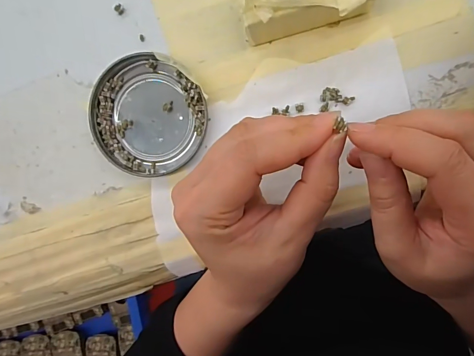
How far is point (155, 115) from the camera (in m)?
0.238
